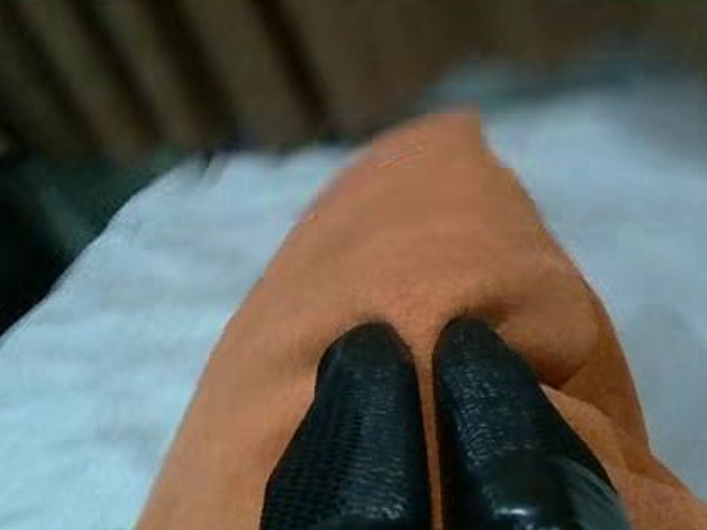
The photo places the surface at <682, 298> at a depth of 19.8 inches.
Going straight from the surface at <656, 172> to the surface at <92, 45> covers 27.7 inches.
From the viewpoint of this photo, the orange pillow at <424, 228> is 5.1 inches away.
